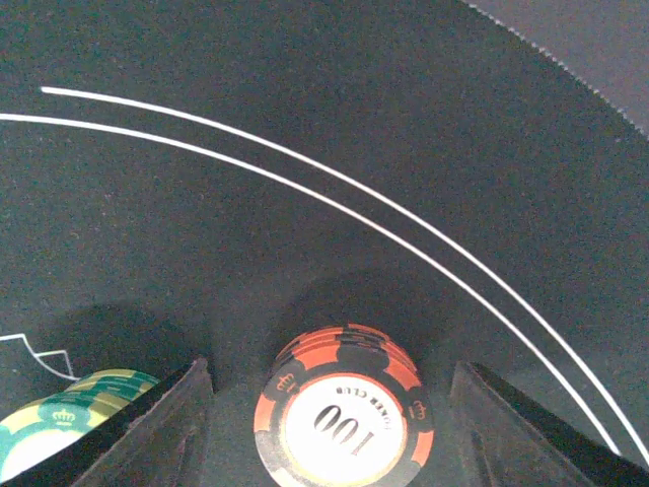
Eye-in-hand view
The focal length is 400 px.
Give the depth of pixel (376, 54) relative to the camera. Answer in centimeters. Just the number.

8.8

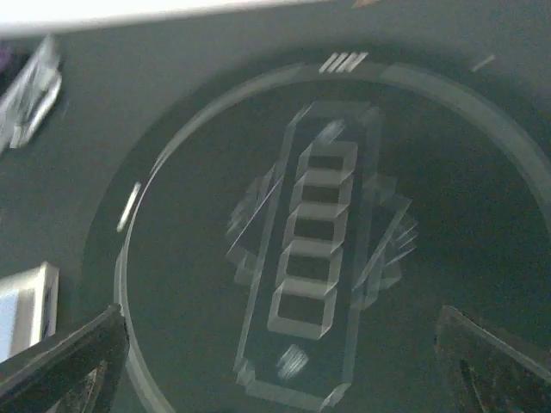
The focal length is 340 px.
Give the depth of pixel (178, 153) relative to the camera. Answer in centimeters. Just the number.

37.8

